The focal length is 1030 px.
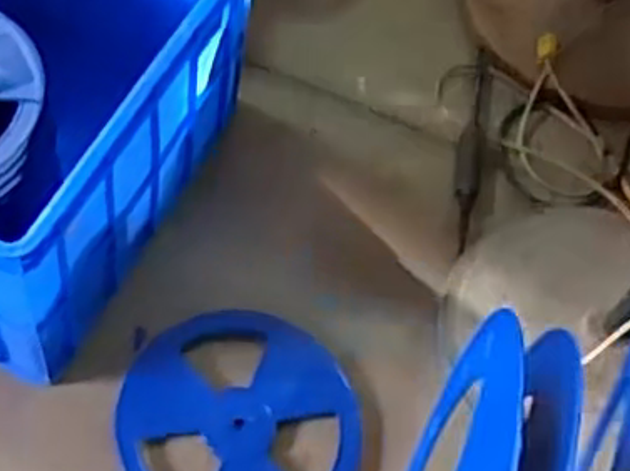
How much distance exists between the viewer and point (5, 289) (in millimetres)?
1119

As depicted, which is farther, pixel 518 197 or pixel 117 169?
pixel 518 197

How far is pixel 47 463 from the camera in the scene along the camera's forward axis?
129.7 cm

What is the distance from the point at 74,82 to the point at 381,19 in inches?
20.46

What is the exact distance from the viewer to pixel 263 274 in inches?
57.31

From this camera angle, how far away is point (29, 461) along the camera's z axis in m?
1.298

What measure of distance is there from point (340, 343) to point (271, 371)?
4.14 inches

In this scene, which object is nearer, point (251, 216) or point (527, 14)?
point (251, 216)

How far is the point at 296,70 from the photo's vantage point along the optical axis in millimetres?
1589

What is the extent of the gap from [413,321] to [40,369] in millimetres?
503

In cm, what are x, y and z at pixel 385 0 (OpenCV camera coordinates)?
(11.6, -38.7, 169.8)

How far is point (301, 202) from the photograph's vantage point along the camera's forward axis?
150.6 cm

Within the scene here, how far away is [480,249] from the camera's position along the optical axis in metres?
1.514

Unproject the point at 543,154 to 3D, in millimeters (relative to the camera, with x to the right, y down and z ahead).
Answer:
(342, -124, 1594)

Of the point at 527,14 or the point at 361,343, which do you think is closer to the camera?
the point at 361,343

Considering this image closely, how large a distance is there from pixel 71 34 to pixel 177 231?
33.3 cm

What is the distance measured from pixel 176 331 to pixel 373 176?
0.379m

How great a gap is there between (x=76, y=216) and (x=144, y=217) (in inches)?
9.65

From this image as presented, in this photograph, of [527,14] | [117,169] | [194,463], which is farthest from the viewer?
[527,14]

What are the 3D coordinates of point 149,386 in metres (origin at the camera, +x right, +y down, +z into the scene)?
(-0.215, 0.197, 1.348)

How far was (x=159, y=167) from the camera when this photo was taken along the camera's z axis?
52.52 inches

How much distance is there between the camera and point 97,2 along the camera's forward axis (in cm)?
145.4

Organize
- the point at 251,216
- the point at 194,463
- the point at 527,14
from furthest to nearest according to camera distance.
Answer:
the point at 527,14 → the point at 251,216 → the point at 194,463
